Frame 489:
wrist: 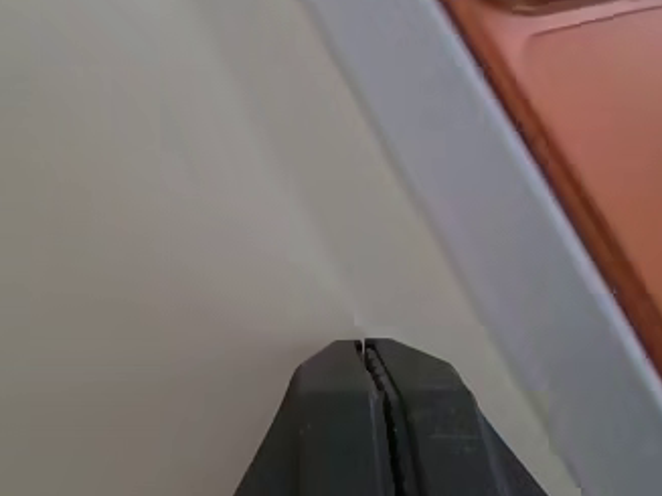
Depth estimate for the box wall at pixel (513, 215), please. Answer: 10.8 centimeters
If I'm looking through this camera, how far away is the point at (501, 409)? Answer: 11.0 centimeters
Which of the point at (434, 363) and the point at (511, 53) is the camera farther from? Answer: The point at (511, 53)
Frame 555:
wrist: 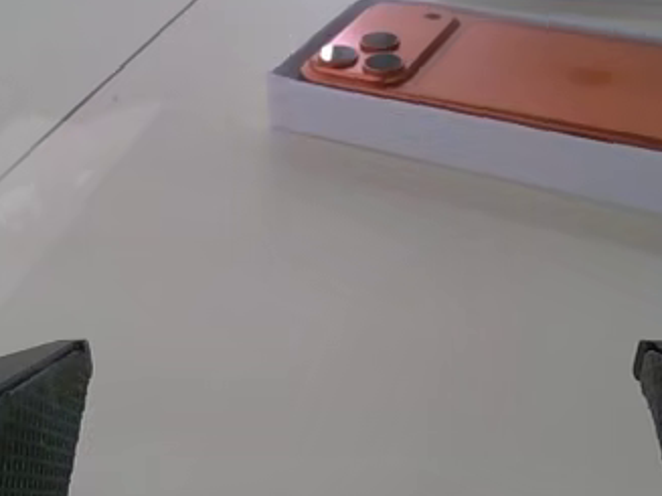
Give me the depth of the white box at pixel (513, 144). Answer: 27.5 centimeters
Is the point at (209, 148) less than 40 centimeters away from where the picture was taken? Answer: Yes
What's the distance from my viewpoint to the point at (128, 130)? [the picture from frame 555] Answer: 32.5 centimeters
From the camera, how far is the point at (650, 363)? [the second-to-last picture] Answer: 9.9 centimeters
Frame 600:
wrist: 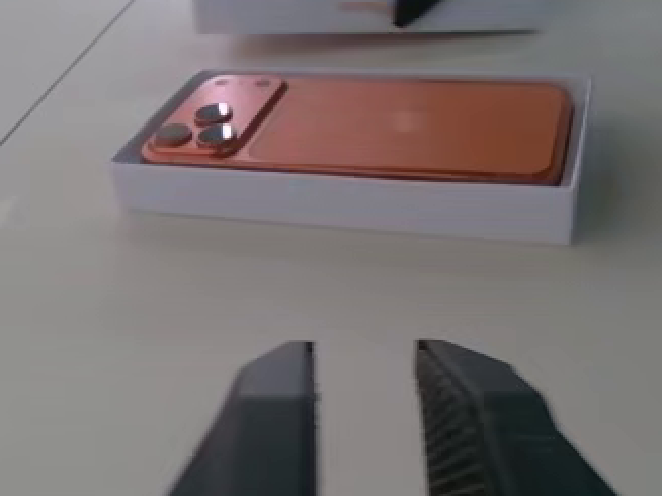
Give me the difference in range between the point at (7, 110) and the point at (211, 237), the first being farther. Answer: 12.4 centimeters
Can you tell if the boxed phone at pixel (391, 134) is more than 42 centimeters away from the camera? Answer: No
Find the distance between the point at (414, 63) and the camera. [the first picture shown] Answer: 11.3 centimeters
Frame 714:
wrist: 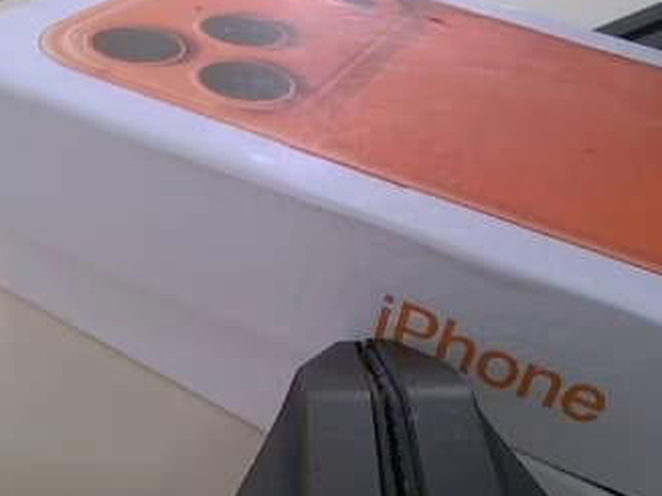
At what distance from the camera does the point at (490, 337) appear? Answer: 9.5 centimeters
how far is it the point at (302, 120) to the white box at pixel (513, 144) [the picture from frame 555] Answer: 8.2 centimeters
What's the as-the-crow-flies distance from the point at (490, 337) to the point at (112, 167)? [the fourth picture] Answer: 5.5 centimeters
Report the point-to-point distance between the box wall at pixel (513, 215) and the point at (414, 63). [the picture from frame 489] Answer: 2.5 centimeters
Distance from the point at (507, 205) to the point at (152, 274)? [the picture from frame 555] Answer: 11.9 centimeters
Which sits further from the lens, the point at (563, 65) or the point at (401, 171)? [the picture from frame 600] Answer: The point at (563, 65)
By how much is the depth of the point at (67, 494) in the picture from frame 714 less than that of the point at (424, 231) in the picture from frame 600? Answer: 17.1 centimeters
